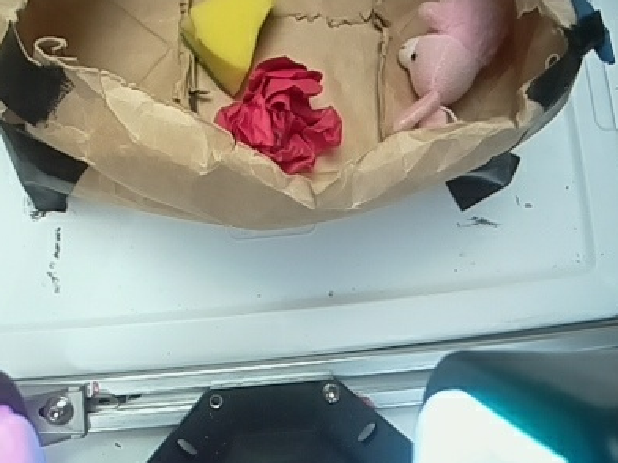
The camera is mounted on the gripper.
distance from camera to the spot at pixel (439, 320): 12 in.
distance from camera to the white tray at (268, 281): 11 in.
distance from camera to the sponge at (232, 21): 10 in.
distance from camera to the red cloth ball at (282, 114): 10 in.
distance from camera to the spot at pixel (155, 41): 11 in.
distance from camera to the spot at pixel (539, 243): 13 in.
